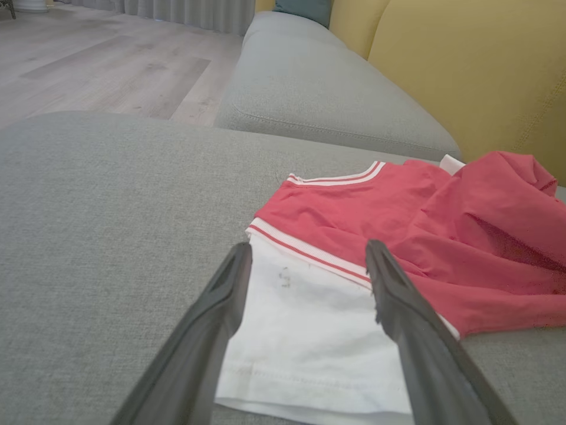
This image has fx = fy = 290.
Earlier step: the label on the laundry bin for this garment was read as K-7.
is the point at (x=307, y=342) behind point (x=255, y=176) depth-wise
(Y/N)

N.

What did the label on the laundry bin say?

K-7

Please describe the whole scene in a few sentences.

A red and white garment lies on a grey sofa seat, with part of the red fabric bunched up on the right. Two dark gripper fingers reach in from the bottom of the view over the garment. Behind it are more grey seating, yellow back cushions and a light wood-look floor.

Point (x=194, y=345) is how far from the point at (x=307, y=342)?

111 millimetres.

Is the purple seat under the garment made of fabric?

The seat is grey, not purple; it looks like fabric.

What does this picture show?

It shows a gripper positioned over a red and white garment lying on a grey sofa with yellow back cushions.

